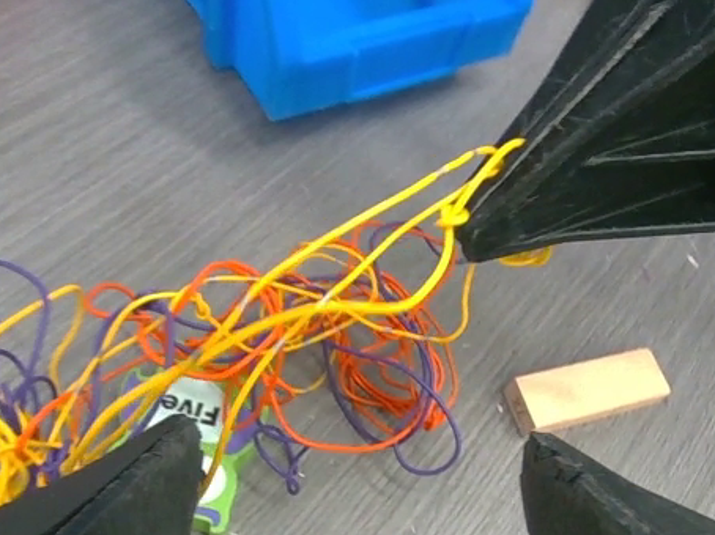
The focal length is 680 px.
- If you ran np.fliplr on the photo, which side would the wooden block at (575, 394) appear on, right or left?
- Left
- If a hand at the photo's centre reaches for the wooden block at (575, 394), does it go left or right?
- Right
